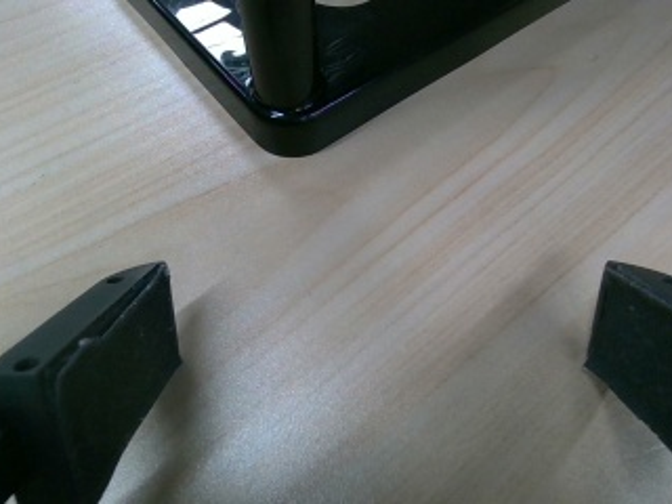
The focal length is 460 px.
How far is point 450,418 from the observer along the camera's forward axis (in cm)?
9.3

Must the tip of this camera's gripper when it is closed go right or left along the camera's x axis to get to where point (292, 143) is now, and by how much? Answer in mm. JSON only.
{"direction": "left", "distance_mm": 22}

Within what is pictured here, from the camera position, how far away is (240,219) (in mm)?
115

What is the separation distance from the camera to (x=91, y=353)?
63 millimetres

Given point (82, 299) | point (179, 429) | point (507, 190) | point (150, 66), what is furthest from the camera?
point (150, 66)

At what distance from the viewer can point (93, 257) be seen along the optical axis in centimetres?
11.0

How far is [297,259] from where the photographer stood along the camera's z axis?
0.360 feet

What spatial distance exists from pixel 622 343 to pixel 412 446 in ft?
0.14

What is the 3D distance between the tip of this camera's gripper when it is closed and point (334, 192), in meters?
0.03

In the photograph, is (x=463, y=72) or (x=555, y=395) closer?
(x=555, y=395)

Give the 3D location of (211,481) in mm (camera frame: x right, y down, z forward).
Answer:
(-24, 45, 88)

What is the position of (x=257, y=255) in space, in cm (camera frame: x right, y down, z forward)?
(-1.9, 0.1, 11.1)

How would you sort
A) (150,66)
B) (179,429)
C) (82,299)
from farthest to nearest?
(150,66)
(179,429)
(82,299)

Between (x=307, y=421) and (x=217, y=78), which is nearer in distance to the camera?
(x=307, y=421)

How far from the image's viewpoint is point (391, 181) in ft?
0.39

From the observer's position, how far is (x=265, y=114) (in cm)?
11.6

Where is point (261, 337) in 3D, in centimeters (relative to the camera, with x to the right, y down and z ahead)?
(-1.7, 1.9, 10.1)

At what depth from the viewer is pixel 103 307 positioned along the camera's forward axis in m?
0.07

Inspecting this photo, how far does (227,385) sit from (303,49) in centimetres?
7.7

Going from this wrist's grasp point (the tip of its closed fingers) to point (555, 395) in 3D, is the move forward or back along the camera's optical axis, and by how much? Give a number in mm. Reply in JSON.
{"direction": "back", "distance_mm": 19}

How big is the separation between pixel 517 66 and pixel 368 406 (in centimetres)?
11.1

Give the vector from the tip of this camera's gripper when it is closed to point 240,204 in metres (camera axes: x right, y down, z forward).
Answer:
(-0.035, -0.020, 0.003)

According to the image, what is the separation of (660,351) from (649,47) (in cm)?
11.8

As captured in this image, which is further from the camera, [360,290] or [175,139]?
[175,139]

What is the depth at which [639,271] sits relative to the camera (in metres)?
0.08

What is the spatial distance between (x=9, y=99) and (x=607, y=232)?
17.0 cm

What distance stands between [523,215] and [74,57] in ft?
0.46
